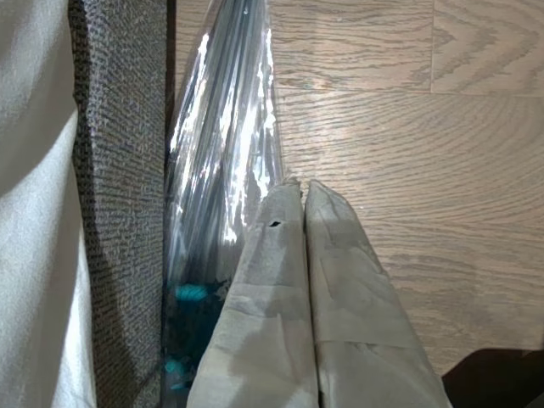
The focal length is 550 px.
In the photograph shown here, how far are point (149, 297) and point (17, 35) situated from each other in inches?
9.64

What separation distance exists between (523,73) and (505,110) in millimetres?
42

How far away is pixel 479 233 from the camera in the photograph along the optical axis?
578mm

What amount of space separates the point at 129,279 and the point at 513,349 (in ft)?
1.422

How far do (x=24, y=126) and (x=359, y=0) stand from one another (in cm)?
46.0

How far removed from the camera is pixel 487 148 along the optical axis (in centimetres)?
57.7

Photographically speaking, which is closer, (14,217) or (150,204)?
(14,217)

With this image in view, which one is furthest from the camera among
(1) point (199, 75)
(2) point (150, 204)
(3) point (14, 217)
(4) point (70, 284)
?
(1) point (199, 75)

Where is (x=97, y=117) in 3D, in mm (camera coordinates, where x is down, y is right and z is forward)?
(-42, -85, 267)

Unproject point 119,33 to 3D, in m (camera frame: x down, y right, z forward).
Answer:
(-0.092, -0.083, 0.298)

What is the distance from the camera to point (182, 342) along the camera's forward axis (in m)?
0.481

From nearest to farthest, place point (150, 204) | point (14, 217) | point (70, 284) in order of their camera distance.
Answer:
1. point (14, 217)
2. point (70, 284)
3. point (150, 204)

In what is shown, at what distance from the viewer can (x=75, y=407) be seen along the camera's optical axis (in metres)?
0.215

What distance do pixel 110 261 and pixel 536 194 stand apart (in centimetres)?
46.1

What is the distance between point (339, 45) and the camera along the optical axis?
57.4 centimetres

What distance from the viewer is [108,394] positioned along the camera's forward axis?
0.944 feet

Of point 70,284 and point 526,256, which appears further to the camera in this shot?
point 526,256

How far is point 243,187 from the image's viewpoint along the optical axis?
530 mm

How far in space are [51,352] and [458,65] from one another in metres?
0.503

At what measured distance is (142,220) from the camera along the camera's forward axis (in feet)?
1.188

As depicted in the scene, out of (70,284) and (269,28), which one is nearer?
(70,284)

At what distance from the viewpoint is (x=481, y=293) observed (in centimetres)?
57.8

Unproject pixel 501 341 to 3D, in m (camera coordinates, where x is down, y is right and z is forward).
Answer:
(0.144, 0.239, 0.579)
